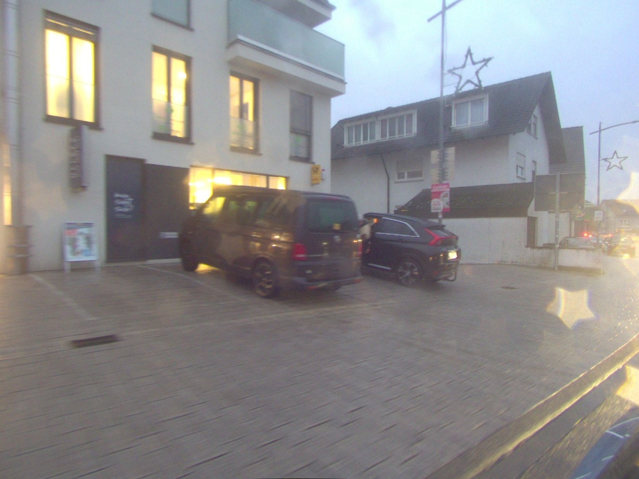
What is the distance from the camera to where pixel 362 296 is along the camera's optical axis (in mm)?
8047

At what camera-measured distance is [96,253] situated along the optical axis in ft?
31.6

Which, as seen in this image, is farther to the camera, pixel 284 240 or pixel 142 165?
pixel 142 165

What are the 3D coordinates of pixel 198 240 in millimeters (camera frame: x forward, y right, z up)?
(8809, -2723, -10)

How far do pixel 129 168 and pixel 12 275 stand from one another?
3.71m

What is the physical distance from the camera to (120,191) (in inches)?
400

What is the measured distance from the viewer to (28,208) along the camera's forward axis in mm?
8586

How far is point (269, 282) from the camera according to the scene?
23.6ft

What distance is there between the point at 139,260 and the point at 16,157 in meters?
3.60

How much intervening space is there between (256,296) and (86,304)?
2700 mm

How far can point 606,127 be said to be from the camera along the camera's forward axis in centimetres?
2612

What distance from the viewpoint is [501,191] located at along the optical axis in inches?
800

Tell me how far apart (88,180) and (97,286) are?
379 centimetres

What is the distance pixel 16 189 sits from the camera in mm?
8054

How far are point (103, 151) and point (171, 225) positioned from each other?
2.50 meters

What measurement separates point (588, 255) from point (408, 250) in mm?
11246

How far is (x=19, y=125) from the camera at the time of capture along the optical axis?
27.3 feet

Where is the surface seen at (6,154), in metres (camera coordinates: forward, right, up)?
(8.26, -6.78, 1.78)

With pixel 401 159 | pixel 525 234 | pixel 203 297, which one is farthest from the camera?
pixel 401 159

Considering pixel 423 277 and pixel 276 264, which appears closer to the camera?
pixel 276 264

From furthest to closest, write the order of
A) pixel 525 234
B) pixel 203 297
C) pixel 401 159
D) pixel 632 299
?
pixel 401 159
pixel 525 234
pixel 632 299
pixel 203 297

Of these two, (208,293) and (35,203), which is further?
(35,203)

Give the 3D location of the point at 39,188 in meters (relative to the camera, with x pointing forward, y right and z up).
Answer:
(8.73, -6.39, 1.12)
